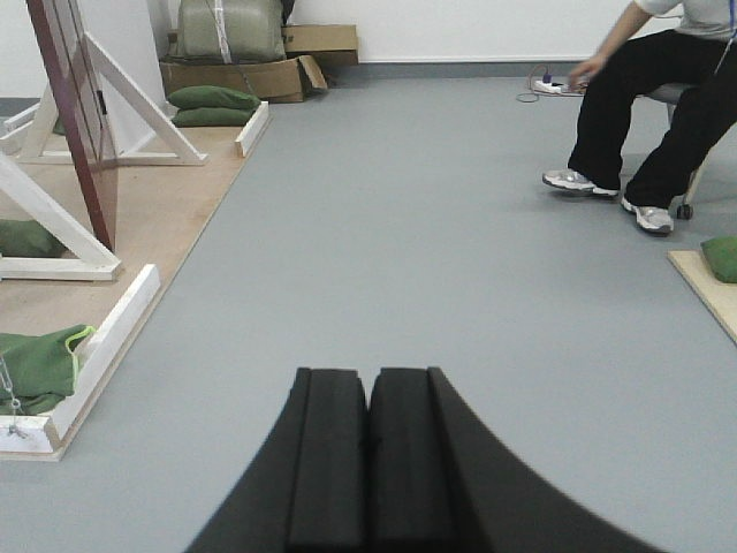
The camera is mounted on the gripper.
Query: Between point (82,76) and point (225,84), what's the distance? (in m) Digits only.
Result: 1.46
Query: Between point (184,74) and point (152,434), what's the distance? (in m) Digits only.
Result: 2.67
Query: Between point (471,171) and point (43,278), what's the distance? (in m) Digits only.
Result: 1.70
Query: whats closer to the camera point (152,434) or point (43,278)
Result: point (152,434)
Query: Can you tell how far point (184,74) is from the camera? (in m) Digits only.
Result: 3.41
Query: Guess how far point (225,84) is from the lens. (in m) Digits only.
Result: 3.43
